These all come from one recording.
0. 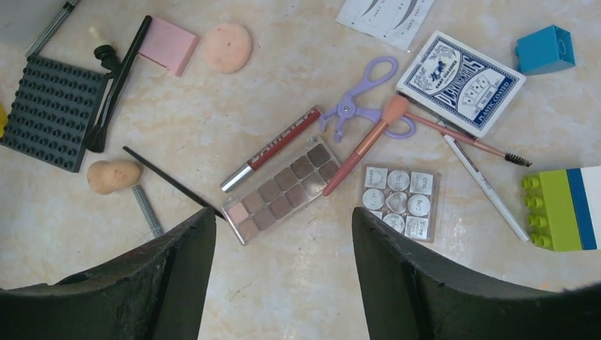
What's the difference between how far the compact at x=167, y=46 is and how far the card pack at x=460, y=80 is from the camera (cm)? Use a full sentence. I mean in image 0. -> From the camera, the compact at x=167, y=46 is more distant than the card pack at x=460, y=80 by 8.1 cm.
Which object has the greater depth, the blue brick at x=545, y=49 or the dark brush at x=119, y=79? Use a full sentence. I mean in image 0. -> Checking the blue brick at x=545, y=49 against the dark brush at x=119, y=79, the farther from the camera turns out to be the dark brush.
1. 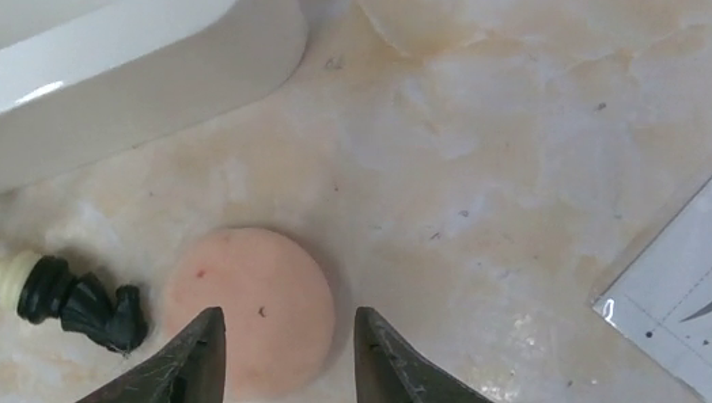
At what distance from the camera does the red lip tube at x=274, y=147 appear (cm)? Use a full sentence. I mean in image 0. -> The camera is separated from the red lip tube at x=274, y=147 by 34.4 cm.
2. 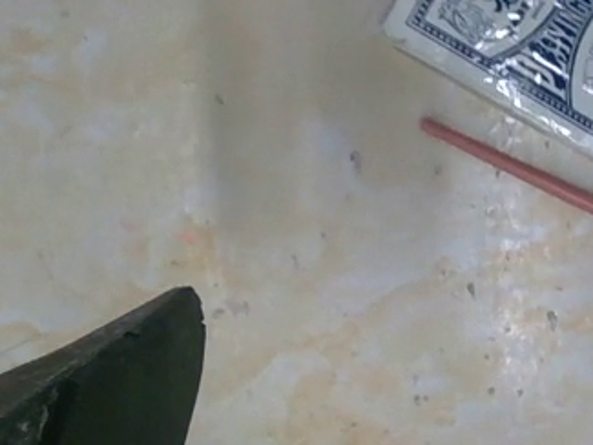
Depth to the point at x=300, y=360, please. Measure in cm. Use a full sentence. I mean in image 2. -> Seen from the camera, the point at x=300, y=360 lies at a depth of 26.1 cm.
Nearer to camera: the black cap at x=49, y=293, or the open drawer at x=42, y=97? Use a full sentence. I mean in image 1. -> The nearer to the camera, of the black cap at x=49, y=293 and the open drawer at x=42, y=97, is the open drawer.
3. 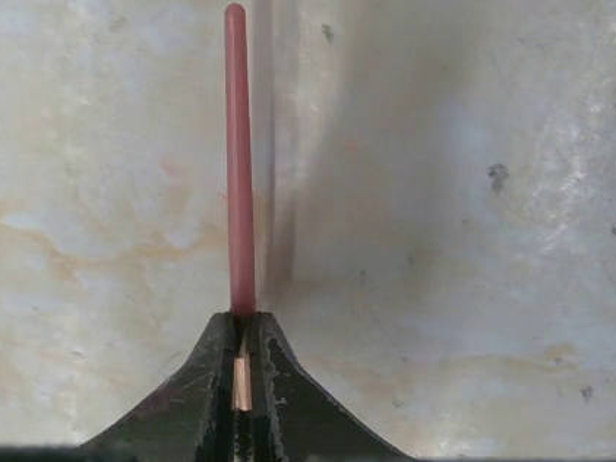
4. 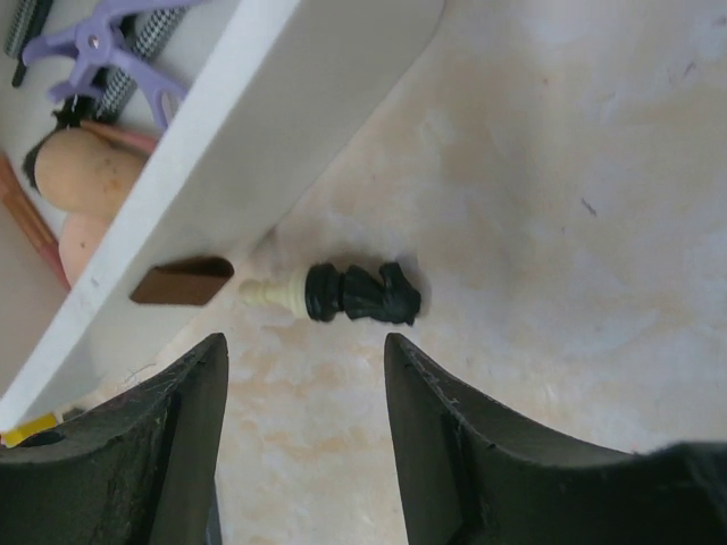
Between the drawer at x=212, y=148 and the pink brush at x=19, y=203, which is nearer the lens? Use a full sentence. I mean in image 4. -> Between the pink brush at x=19, y=203 and the drawer at x=212, y=148, the one that comes first in depth is the drawer.
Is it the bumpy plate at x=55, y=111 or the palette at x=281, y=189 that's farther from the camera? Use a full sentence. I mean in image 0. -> In terms of distance to the camera, between the bumpy plate at x=55, y=111 and the palette at x=281, y=189 the larger belongs to the bumpy plate.
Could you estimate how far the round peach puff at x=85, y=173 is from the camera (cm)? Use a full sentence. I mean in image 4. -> From the lens, the round peach puff at x=85, y=173 is about 20.1 cm away.
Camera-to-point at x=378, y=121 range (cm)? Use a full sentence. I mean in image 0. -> The depth of the point at x=378, y=121 is 31.8 cm.
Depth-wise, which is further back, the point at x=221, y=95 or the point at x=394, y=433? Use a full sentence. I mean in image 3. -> Looking at the point at x=221, y=95 and the point at x=394, y=433, the one further back is the point at x=394, y=433.
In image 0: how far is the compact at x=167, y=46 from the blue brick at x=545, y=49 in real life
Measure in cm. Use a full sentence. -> The estimated distance from the compact at x=167, y=46 to the blue brick at x=545, y=49 is 37.8 cm.
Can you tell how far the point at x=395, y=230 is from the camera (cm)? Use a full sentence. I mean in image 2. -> From the lens, the point at x=395, y=230 is about 25.0 cm away.
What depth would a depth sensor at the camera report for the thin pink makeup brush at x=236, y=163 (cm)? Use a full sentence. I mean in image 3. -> The camera sees the thin pink makeup brush at x=236, y=163 at a depth of 13.7 cm.
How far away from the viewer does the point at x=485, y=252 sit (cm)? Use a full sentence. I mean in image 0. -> The distance from the camera to the point at x=485, y=252 is 30.5 cm.
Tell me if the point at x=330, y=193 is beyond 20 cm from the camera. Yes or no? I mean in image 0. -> Yes
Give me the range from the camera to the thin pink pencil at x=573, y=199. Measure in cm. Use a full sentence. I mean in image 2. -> The thin pink pencil at x=573, y=199 has a depth from the camera of 24.0 cm.
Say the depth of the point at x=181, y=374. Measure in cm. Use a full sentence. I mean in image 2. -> The depth of the point at x=181, y=374 is 14.1 cm.
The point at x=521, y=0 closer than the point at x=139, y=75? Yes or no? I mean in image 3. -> Yes
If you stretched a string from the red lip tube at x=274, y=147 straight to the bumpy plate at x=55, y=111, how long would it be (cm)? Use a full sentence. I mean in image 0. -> The red lip tube at x=274, y=147 and the bumpy plate at x=55, y=111 sit about 29.7 cm from each other.
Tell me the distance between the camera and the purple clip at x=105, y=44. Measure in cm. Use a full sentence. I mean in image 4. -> Looking through the camera, the purple clip at x=105, y=44 is about 19.3 cm away.
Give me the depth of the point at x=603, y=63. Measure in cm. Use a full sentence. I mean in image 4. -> The estimated depth of the point at x=603, y=63 from the camera is 15.0 cm.
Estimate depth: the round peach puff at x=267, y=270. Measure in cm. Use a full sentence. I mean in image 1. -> The camera is separated from the round peach puff at x=267, y=270 by 19.9 cm.
